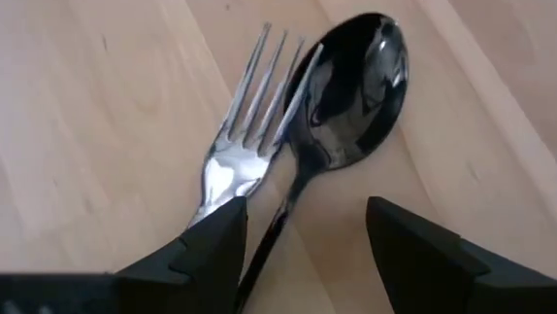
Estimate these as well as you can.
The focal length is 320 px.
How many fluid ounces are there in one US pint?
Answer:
There are 16 US fluid ounces in one US pint.
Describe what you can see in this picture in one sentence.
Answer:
A shiny silver fork and a dark, glossy spoon lie side by side on a light wooden surface, with black gripper fingers at the bottom of the view.
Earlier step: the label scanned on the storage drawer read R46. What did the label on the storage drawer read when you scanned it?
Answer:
The label on the storage drawer read R46.
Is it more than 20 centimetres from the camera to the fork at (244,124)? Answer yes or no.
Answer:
No.
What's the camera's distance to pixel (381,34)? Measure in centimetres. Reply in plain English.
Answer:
It's 10.6 centimetres away.
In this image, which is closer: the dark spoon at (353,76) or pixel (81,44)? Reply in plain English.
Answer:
The dark spoon at (353,76), it seems.
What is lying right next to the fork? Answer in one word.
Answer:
Spoon
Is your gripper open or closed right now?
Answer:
My gripper is open.
